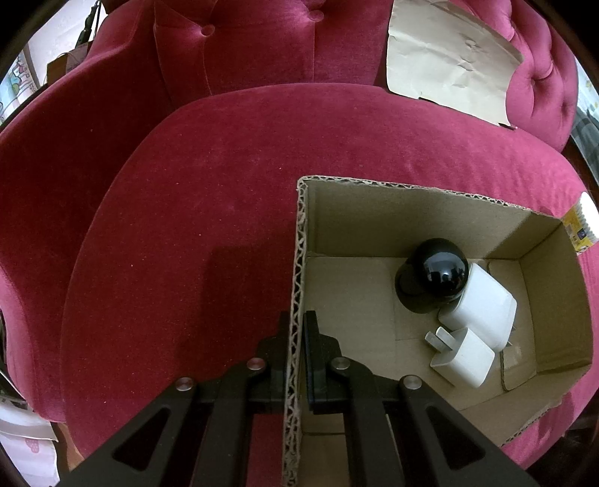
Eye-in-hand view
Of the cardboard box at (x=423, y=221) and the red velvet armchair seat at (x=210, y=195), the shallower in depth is the cardboard box.
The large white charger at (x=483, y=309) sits 10.1 centimetres from the camera.
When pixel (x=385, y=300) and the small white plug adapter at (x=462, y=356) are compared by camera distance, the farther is pixel (x=385, y=300).
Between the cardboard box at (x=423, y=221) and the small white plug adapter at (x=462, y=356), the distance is 7.8 centimetres.
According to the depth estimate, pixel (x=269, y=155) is 20.6 centimetres from the camera.
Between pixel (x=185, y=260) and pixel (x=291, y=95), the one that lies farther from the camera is pixel (x=291, y=95).
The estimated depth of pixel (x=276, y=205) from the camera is 17.6 centimetres.
